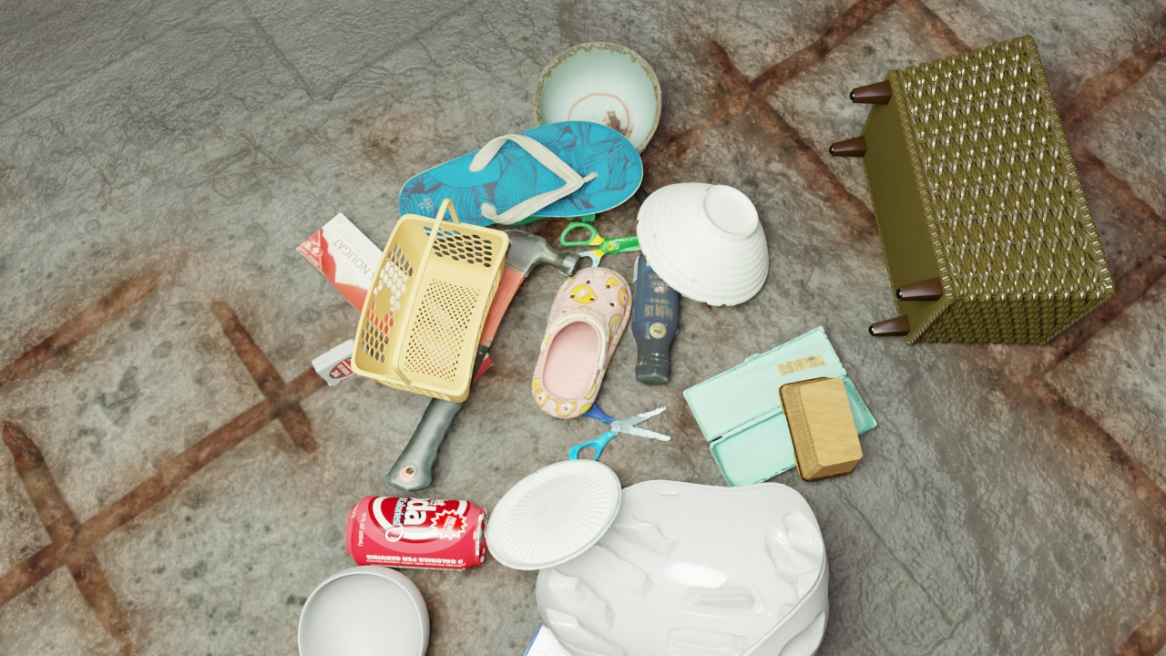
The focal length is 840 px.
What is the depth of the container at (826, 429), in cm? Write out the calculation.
Edges: (809, 380), (833, 477)
Actual size ≈ 11.0 cm
Apparent size = √((833 − 809)² + (477 − 380)²) = 100 px
Depth = focal length × actual size / apparent size = 840 × 11.0 / 100 = 92.4 cm
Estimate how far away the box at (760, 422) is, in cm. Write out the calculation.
Edges: (708, 448), (849, 378)
Actual size ≈ 18.1 cm
Apparent size = √((849 − 708)² + (448 − 378)²) = 157 px
Depth = focal length × actual size / apparent size = 840 × 18.1 / 157 = 96.8 cm
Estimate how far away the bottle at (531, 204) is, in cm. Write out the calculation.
Edges: (485, 217), (595, 213)
Actual size ≈ 13.8 cm
Apparent size = √((595 − 485)² + (217 − 213)²) = 110 px
Depth = focal length × actual size / apparent size = 840 × 13.8 / 110 = 105.4 cm
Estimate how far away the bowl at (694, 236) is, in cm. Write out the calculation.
Edges: (638, 244), (767, 244)
Actual size ≈ 15.3 cm
Apparent size = 767 − 638 = 129 px
Depth = focal length × actual size / apparent size = 840 × 15.3 / 129 = 99.6 cm
